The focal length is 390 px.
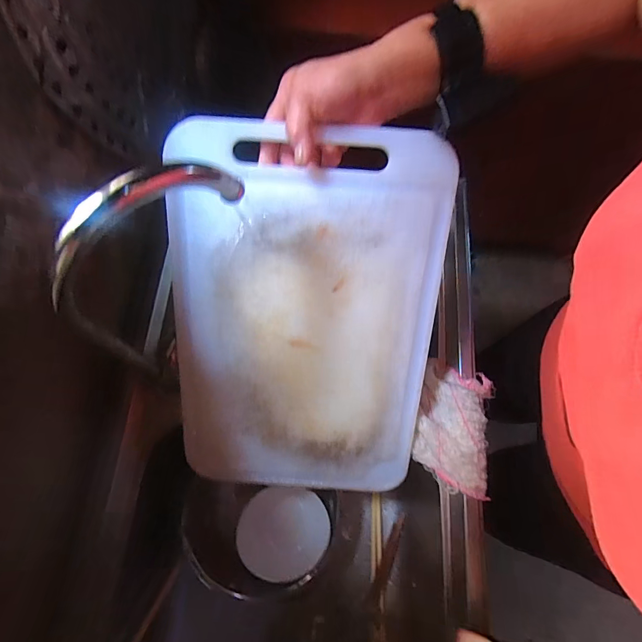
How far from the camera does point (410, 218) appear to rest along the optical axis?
377 mm

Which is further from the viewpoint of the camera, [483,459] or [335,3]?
[335,3]

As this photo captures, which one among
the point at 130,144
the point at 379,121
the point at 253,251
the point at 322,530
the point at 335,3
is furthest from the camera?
the point at 335,3

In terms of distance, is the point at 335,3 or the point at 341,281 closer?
the point at 341,281

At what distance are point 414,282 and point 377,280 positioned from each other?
0.038 meters

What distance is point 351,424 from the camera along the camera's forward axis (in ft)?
1.522

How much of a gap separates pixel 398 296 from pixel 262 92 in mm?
472

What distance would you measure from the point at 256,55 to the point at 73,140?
36.8 cm

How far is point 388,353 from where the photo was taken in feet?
1.389

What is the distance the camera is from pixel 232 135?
365 mm

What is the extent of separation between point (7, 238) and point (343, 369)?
0.326m

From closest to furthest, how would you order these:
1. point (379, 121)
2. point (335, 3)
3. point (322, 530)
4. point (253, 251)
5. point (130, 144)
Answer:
point (379, 121) < point (253, 251) < point (130, 144) < point (322, 530) < point (335, 3)

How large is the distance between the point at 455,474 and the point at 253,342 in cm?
27.8

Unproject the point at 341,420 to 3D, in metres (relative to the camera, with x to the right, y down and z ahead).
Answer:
(0.025, 0.119, 0.462)

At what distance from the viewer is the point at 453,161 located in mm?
358

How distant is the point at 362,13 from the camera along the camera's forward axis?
1.025m

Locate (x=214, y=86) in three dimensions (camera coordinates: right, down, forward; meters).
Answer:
(-0.170, -0.373, 0.614)

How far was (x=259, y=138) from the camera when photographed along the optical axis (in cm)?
36.6

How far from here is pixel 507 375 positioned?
2.284 ft

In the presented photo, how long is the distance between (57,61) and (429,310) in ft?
1.347

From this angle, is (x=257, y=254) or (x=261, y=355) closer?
(x=257, y=254)

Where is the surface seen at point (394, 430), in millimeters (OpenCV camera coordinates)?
(88, 132, 466)

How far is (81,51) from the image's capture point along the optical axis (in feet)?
1.173
